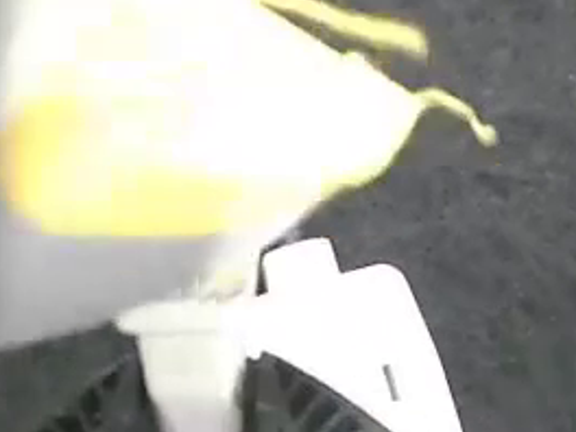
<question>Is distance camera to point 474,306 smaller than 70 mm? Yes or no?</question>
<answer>no</answer>
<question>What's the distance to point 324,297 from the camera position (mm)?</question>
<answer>The camera is 161 mm from point 324,297.</answer>
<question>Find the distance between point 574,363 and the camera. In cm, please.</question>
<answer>I'd estimate 17.4 cm.</answer>
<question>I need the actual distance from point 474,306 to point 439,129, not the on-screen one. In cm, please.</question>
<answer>3.2 cm</answer>
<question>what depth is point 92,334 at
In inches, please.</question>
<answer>I'd say 6.4 in.</answer>
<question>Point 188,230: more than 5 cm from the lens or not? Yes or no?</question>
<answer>yes</answer>
